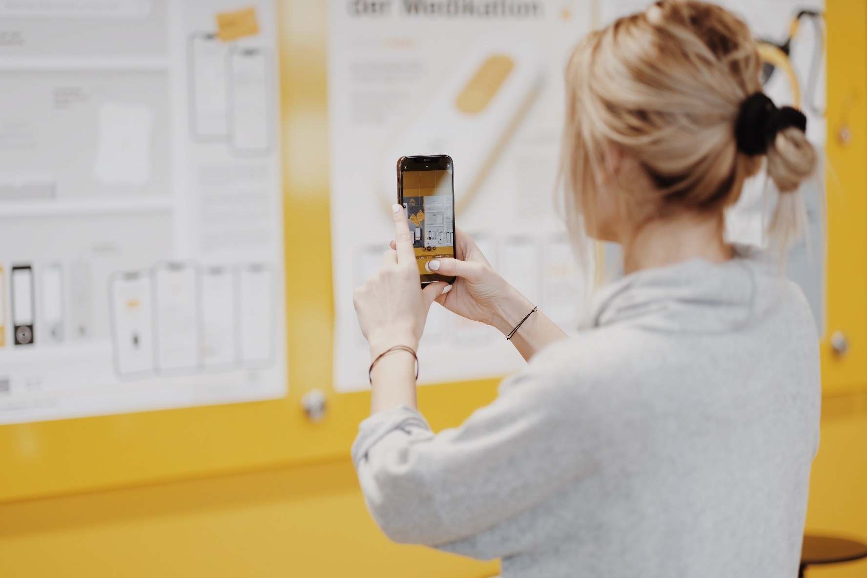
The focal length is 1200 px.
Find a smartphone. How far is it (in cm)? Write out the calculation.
Pixel: (428, 210)
Opposite edges: (423, 156), (435, 281)
Size in pixels = √((435 - 423)² + (281 - 156)²) = 126 px
True size ≈ 14.7 cm
Distance from the camera = focal length × true size / size in pixels = 1200 × 14.7 / 126 = 140.0 cm
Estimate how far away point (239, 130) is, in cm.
185.4
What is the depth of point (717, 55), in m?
1.07
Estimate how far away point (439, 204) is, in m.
1.41
